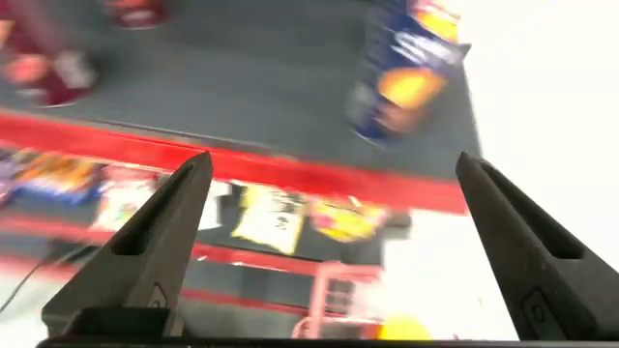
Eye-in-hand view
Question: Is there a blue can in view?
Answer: Yes.

